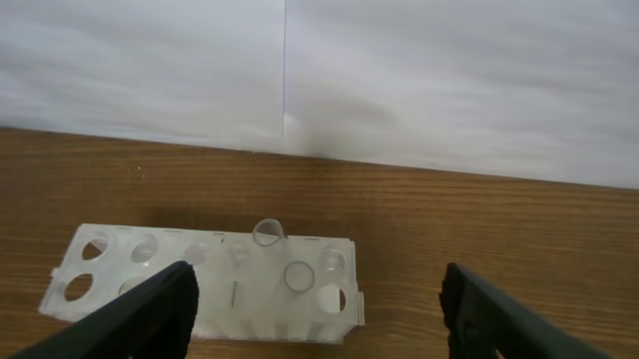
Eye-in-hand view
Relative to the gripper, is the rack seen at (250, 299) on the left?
Yes
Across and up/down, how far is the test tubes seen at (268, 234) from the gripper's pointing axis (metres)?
Left by 0.035 metres; down by 0.059 metres
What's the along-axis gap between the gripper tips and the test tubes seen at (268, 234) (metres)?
Approximately 0.100 metres
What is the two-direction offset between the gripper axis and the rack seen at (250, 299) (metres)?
Left by 0.042 metres; down by 0.080 metres
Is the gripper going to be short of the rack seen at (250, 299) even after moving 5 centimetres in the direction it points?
Yes
